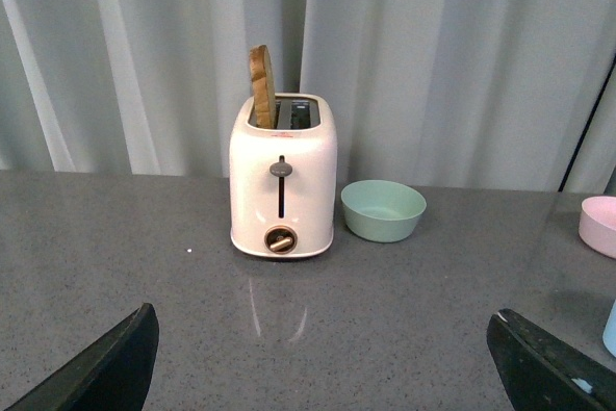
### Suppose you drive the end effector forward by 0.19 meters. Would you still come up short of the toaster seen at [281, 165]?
Yes

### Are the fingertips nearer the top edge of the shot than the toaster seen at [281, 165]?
No

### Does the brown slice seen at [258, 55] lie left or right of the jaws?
Left

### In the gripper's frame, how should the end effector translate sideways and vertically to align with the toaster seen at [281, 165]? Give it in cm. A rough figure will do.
Left: 1 centimeter, down: 9 centimeters

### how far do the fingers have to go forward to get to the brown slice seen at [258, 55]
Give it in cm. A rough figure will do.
45 centimeters

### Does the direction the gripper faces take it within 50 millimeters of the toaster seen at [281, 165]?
No

